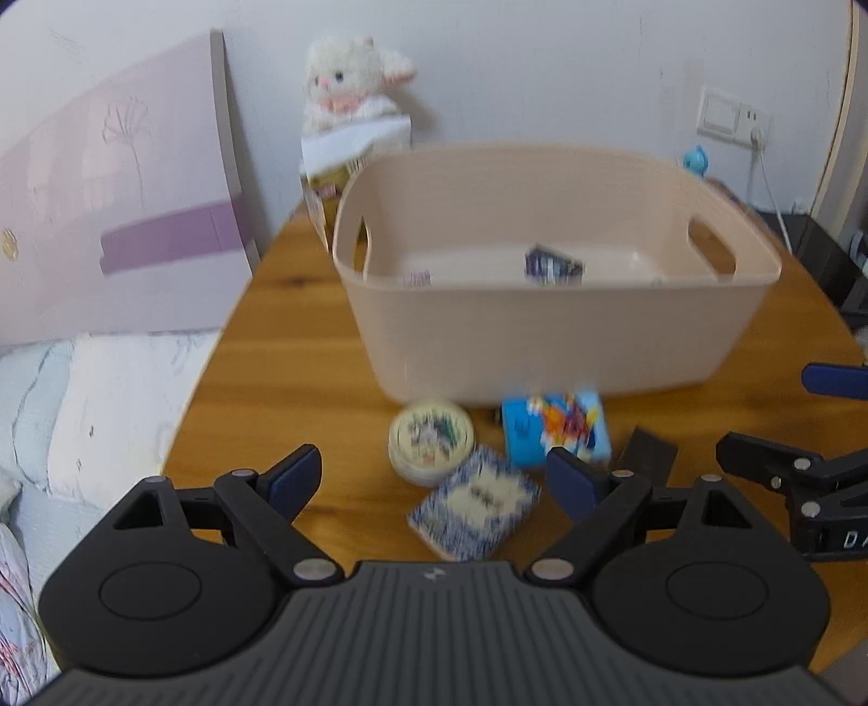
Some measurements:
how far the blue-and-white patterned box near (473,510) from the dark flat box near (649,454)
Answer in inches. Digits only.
4.3
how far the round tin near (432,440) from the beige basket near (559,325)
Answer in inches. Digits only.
4.0
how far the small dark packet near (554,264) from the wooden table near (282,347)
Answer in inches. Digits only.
9.9
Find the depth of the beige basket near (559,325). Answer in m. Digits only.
0.202
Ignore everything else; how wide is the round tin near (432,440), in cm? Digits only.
5.7
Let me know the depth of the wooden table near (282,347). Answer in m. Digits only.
0.335
